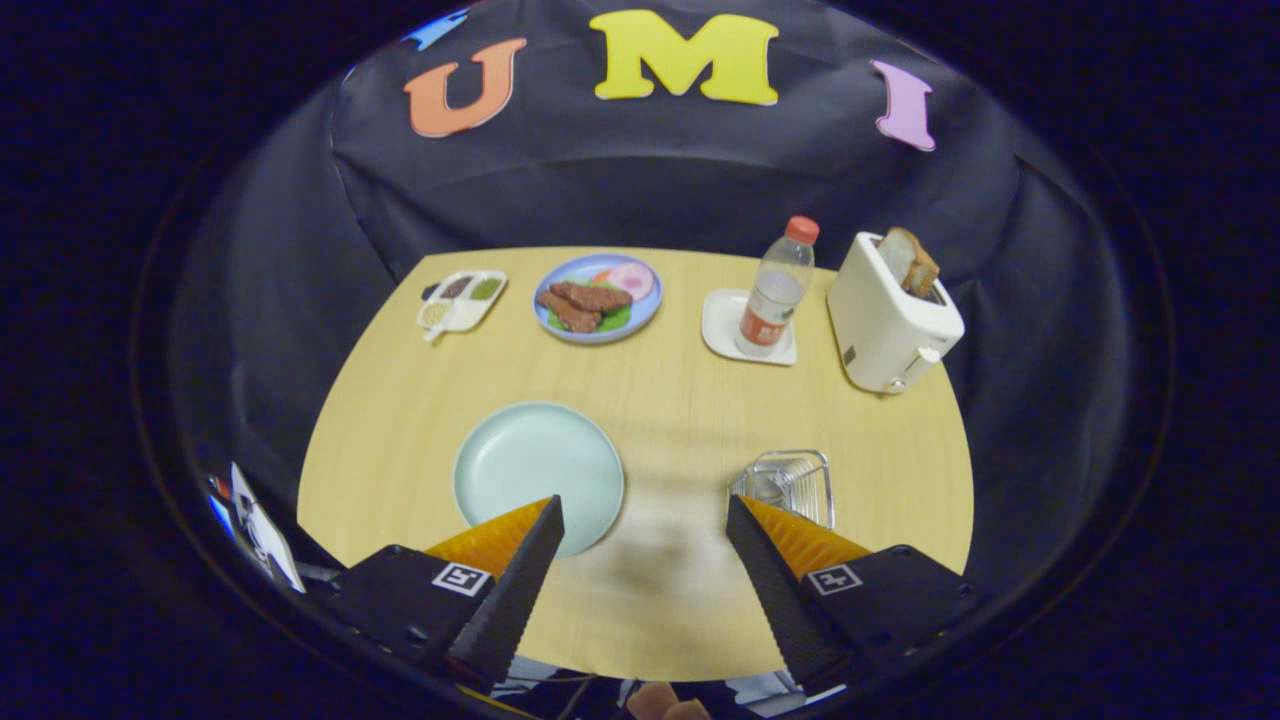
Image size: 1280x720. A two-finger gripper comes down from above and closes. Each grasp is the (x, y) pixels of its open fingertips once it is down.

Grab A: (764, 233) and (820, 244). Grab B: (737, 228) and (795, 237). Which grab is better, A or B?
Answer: A

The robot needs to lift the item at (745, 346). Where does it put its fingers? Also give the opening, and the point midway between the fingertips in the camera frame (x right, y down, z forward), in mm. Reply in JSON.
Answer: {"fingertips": [[760, 233], [829, 251]], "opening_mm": 77, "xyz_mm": [149, -146, 279]}

